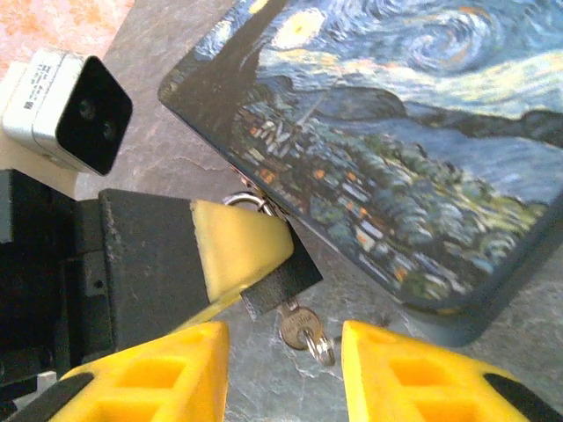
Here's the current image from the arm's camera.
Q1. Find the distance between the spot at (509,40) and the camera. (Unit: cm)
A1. About 9.5cm from the camera.

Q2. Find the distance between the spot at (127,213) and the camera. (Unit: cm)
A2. About 11.8cm from the camera.

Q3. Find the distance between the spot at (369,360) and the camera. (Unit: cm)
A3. About 7.0cm from the camera.

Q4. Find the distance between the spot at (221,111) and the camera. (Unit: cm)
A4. About 14.0cm from the camera.

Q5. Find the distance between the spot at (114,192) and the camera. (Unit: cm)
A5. About 12.0cm from the camera.

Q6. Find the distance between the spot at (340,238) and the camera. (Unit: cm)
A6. About 9.3cm from the camera.

